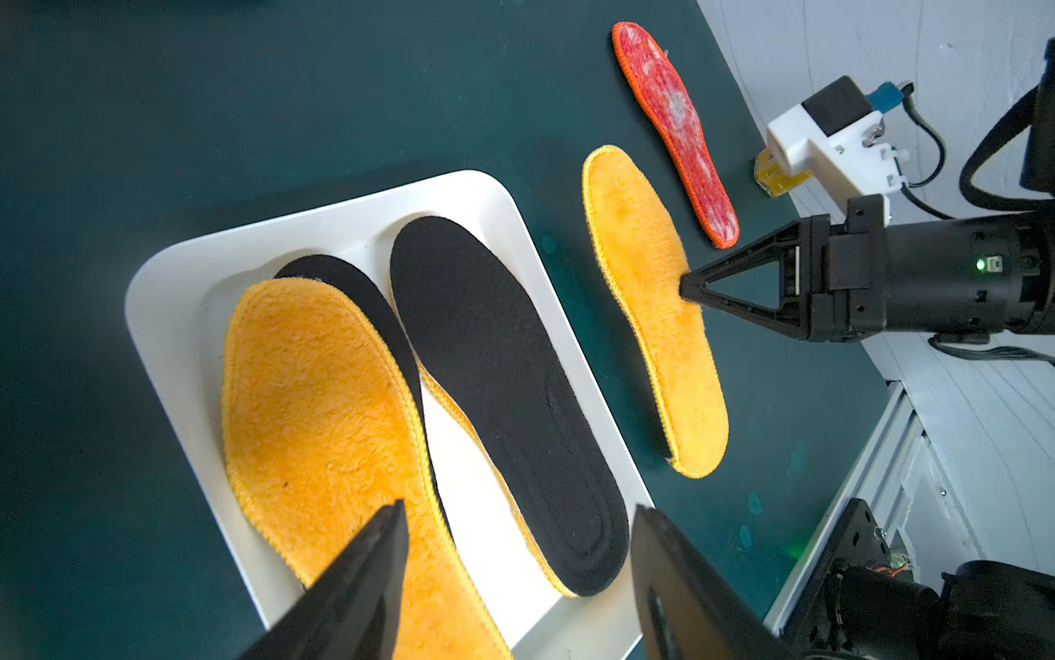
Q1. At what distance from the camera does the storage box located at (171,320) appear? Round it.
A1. 16 cm, roughly.

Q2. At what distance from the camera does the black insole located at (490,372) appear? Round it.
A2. 22 cm, roughly.

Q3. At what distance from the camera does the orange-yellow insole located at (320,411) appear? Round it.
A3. 17 cm, roughly.

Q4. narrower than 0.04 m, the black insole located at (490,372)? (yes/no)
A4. no

